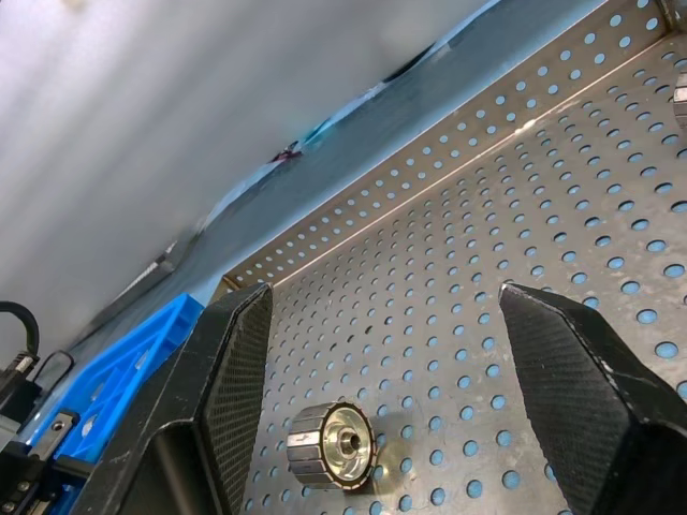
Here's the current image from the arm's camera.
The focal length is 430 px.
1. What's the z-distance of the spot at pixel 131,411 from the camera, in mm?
Approximately 62 millimetres
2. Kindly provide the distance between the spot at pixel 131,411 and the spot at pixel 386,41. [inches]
Approximately 24.9 inches
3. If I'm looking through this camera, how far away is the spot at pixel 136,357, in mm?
Approximately 451 millimetres
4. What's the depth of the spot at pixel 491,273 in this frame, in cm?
Approximately 22.1 centimetres
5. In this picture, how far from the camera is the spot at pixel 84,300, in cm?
Approximately 102.2 centimetres
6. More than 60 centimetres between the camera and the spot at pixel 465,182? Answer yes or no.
No
